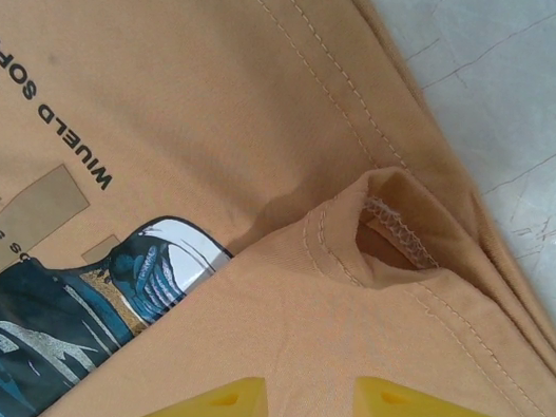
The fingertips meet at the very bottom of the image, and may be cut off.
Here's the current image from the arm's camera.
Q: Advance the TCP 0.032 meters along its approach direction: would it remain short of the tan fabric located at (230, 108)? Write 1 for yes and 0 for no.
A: 1
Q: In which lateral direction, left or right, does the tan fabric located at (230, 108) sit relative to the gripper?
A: Left.
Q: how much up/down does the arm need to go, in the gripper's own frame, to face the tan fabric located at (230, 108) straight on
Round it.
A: Up by 0.05 meters.
